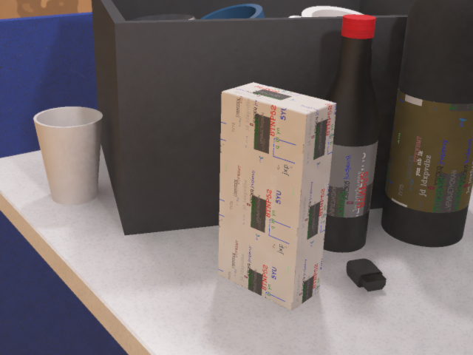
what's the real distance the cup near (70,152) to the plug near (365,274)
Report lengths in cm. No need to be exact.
34
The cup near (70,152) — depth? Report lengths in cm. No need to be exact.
71
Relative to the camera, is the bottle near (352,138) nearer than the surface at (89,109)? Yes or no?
Yes.
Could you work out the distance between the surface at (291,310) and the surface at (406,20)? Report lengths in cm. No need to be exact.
33
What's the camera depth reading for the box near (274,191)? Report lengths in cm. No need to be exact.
54
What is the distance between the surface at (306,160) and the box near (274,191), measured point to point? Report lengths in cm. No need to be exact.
4
